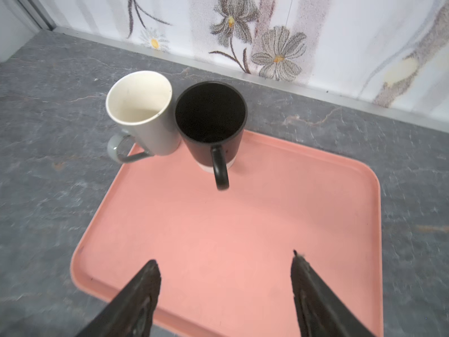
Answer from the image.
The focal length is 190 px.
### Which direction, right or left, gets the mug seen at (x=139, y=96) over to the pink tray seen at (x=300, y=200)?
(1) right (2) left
(1)

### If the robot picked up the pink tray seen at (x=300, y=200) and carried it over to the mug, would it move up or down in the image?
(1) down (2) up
(2)

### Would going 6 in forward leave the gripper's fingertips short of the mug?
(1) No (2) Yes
(2)

